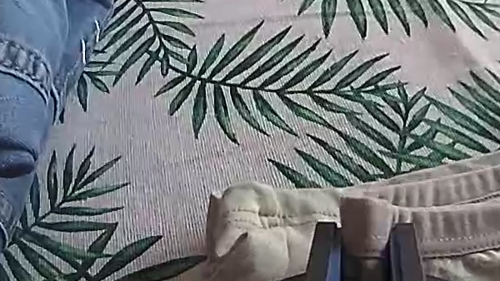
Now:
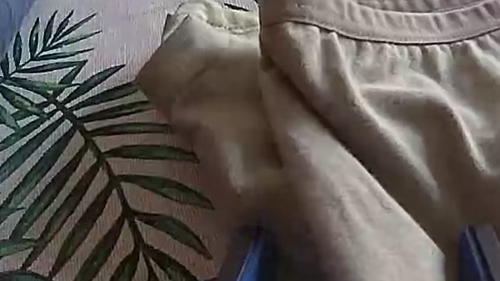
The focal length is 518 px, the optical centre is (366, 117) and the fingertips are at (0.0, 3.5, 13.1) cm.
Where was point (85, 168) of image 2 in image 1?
out of view
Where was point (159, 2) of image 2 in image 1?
[193, 149]
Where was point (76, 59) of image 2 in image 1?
[104, 220]
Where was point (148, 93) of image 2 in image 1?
out of view
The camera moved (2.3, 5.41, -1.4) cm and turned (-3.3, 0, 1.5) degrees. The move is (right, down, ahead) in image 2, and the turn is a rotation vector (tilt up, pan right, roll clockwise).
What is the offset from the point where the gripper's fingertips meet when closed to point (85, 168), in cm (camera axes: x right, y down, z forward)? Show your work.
Match in image 1: out of view, so can't triangulate
Estimated depth ≈ 15.1 cm
Right of the camera ≈ -9.2 cm
Down from the camera ≈ 1.7 cm
From the fingertips = (right, down, depth) - fingertips = (-9.2, 1.7, 15.1) - (0.0, 3.5, 13.1) = (-9.2, -1.8, 2.0) cm
Would closing now pinch that exact spot? no
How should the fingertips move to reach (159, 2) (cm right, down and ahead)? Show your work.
Match in image 1: (193, 149)
Lens distortion: too large to triangulate
Estimated depth ≈ 21.2 cm
Right of the camera ≈ -9.2 cm
Down from the camera ≈ -5.1 cm
From the fingertips = (right, down, depth) - fingertips = (-9.2, -5.1, 21.2) - (0.0, 3.5, 13.1) = (-9.2, -8.6, 8.1) cm
Would closing now pinch that exact spot? no
